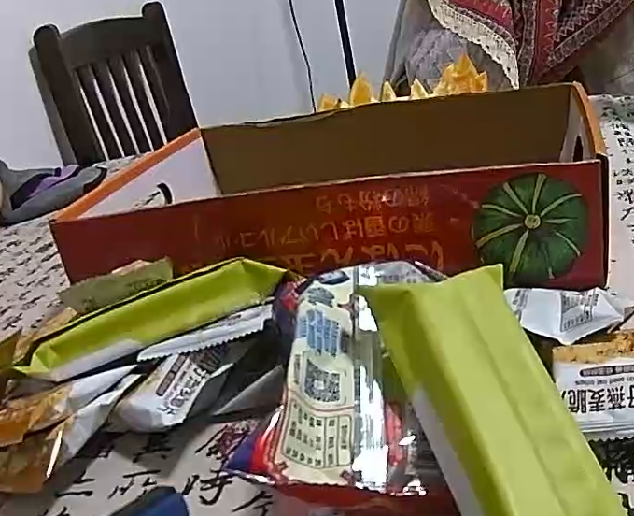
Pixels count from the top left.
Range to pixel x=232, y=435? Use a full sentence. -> The distance from the camera to pixel x=232, y=435 comes out to 29.1 cm.
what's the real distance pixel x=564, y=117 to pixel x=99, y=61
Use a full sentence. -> The 3D distance between pixel x=564, y=117 and pixel x=99, y=61 comes to 93.4 cm.
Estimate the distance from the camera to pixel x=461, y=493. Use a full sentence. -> The camera is separated from pixel x=461, y=493 by 19.0 cm.
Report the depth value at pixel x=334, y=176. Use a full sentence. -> The depth of pixel x=334, y=176 is 59.5 cm.
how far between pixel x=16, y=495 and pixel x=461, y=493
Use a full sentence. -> distance from pixel x=16, y=495 to pixel x=461, y=493 is roughly 20.4 cm
